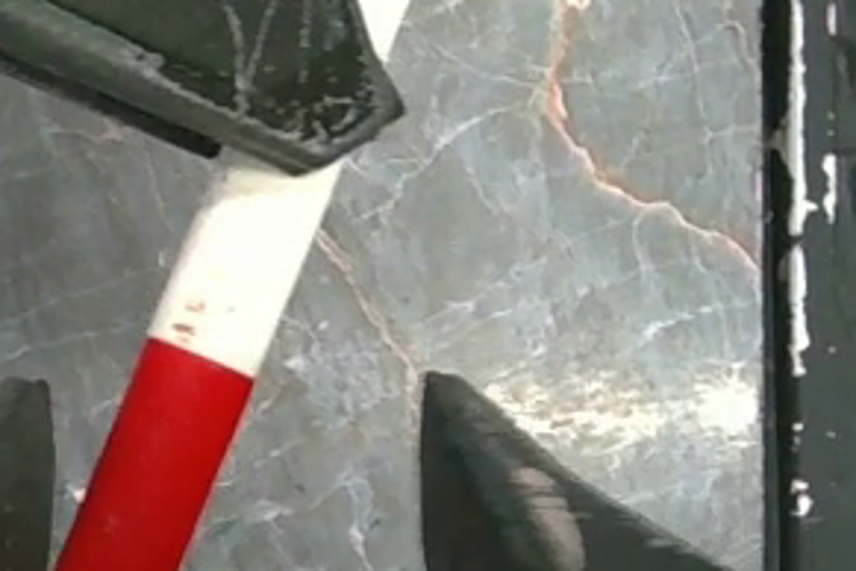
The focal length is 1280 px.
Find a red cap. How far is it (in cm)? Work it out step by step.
Location: (172, 434)
Opposite edges: (95, 473), (198, 515)
Apparent span = √((198 − 95)² + (515 − 473)²) = 111 px
True span ≈ 1.2 cm
Distance = focal length × true span ÷ apparent span = 1280 × 1.2 ÷ 111 = 13.8 cm
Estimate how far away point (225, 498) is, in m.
0.297
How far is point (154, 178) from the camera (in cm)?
29.1
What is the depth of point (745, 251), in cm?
29.5
